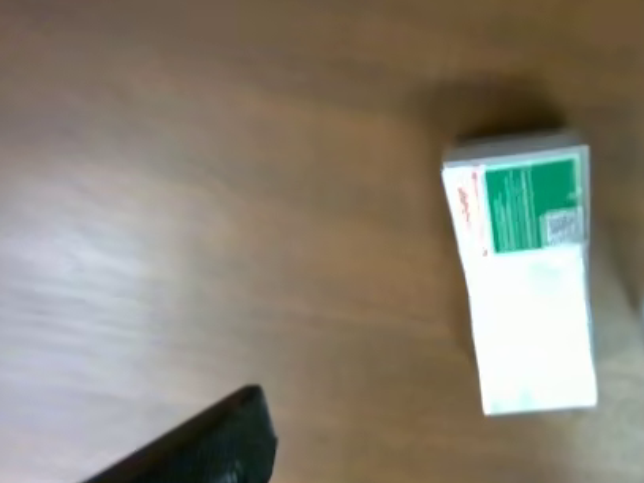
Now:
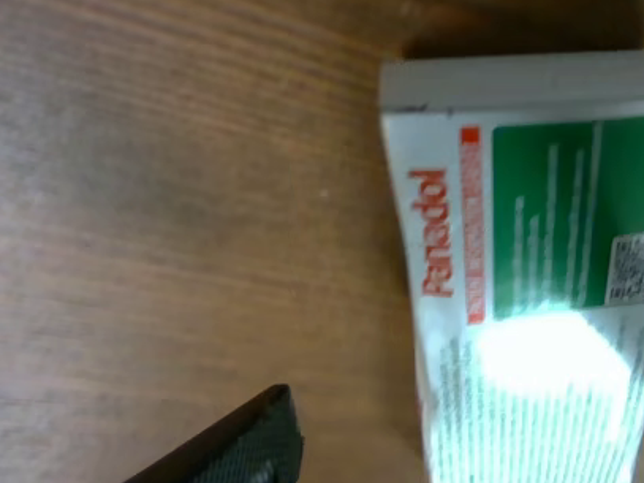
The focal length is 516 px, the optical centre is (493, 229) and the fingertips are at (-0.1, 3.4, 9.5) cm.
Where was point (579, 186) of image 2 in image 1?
[519, 193]
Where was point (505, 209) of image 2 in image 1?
[490, 204]
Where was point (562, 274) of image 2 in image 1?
[519, 233]
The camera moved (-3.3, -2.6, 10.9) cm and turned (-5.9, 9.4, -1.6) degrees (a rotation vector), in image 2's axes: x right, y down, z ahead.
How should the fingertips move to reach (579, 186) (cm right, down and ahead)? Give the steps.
In image 1: (519, 193)
Lens distortion: small
Corrected for the turn = (519, 193) rotated by (5.9, -9.4, 1.6) degrees = (436, 138)
Parallax in x = 436 - 579 = -143 px
Pixels from centre = 436 - 493 = -57 px
Depth = (focal length · move right - pixels from centre · move ahead) / parallax = (516 · (-3.3) - (-57) · 10.9) / (-143) = (-1702.8 - (-621.3)) / (-143) = -1081.5 / (-143) = 7.6 cm
Right of the camera = (x - centre x) · depth / focal length = (579 - 493) · 7.6 / 516 = 1.3 cm
Down from the camera = (y - centre y) · depth / focal length = (186 - 229) · 7.6 / 516 = -0.6 cm
From the fingertips = (right, down, depth) - fingertips = (1.3, -0.6, 7.6) - (-0.1, 3.4, 9.5) = (1.4, -4.0, -1.9) cm
Between the fingers? no
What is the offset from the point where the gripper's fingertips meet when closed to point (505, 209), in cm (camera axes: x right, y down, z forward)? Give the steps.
In image 1: (490, 204)
Lens distortion: small
Corrected for the turn = (490, 204) rotated by (5.9, -9.4, 1.6) degrees = (405, 148)
Parallax in x = 405 - 505 = -100 px
Pixels from centre = 405 - 493 = -88 px
Depth = (focal length · move right - pixels from centre · move ahead) / parallax = (516 · (-3.3) - (-88) · 10.9) / (-100) = (-1702.8 - (-959.2)) / (-100) = -743.6 / (-100) = 7.4 cm
Right of the camera = (x - centre x) · depth / focal length = (505 - 493) · 7.4 / 516 = 0.2 cm
Down from the camera = (y - centre y) · depth / focal length = (209 - 229) · 7.4 / 516 = -0.3 cm
From the fingertips = (right, down, depth) - fingertips = (0.2, -0.3, 7.4) - (-0.1, 3.4, 9.5) = (0.3, -3.7, -2.1) cm
Between the fingers? no
